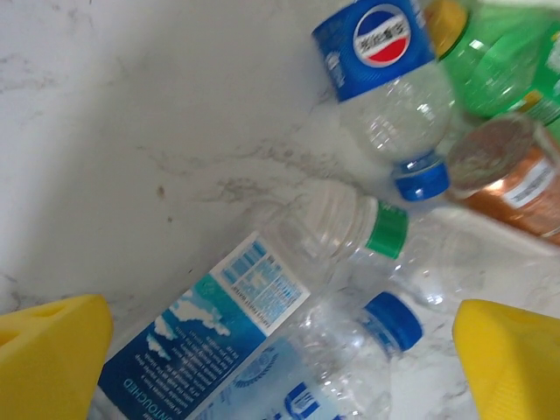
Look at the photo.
[INFO] end effector to the blue-labelled bottle seen at [210, 341] axial: 30 mm
[INFO] sideways and up-down TCP shift to the blue-labelled bottle seen at [210, 341]: left by 31 mm, down by 48 mm
[INFO] pre-approach TCP alignment for the green bottle seen at [507, 61]: right by 127 mm, up by 50 mm
[INFO] distance from camera to the green bottle seen at [507, 61]: 194 mm
